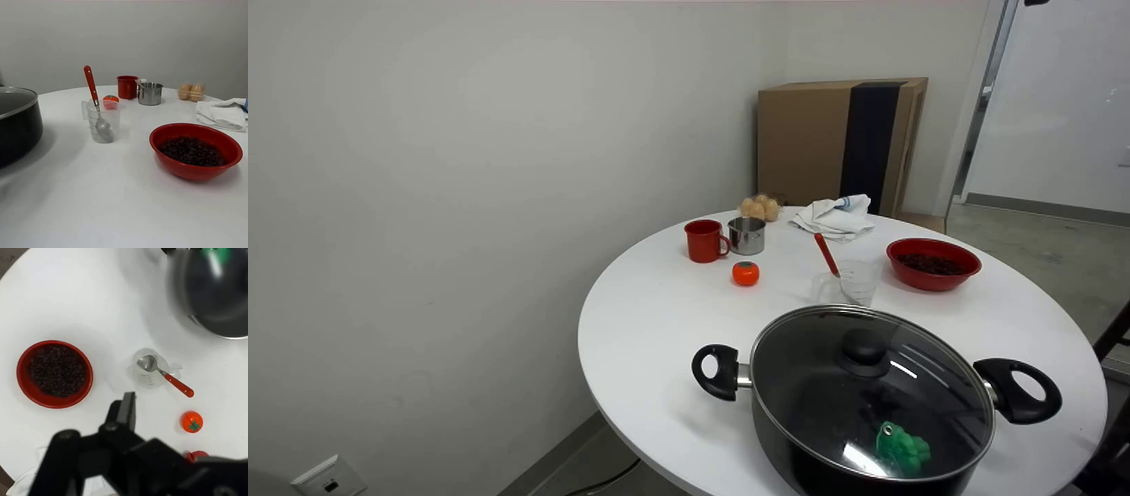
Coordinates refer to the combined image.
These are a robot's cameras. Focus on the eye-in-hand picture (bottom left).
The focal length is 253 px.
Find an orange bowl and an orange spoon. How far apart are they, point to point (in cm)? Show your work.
Orange bowl: at (39, 394), depth ≈ 58.6 cm
Orange spoon: at (171, 379), depth ≈ 56.1 cm
Difference in the image plane ≈ 30.7 cm
Depth difference = 58.6 - 56.1 = 2.5 cm
Total distance = √(difference in the image plane² + depth difference²) = √(30.7² + 2.5²) = 30.8 cm
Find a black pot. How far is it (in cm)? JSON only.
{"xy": [245, 292], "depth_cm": 61.2}
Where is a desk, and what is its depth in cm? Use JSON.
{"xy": [90, 306], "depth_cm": 57.1}
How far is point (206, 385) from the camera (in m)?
0.685
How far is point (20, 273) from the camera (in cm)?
52.9
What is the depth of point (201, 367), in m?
0.665
